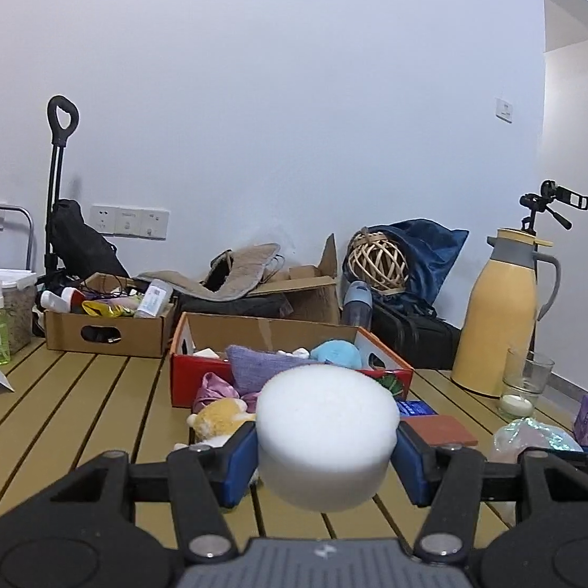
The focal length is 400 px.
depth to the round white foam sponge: 12.9cm
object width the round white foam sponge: 4.9cm
